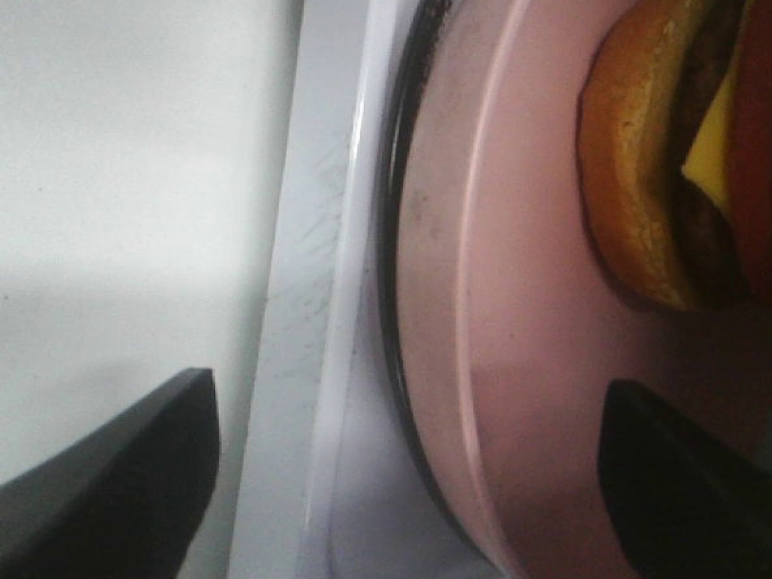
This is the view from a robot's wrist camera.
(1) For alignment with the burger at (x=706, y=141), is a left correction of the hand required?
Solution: no
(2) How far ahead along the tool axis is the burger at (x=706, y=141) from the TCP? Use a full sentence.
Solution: The along-axis distance from the fingertips to the burger at (x=706, y=141) works out to 5.8 centimetres.
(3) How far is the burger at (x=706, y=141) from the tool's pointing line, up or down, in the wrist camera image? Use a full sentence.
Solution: In the gripper's frame, the burger at (x=706, y=141) sits relative to its pointing line, up or down, at 4.0 centimetres up.
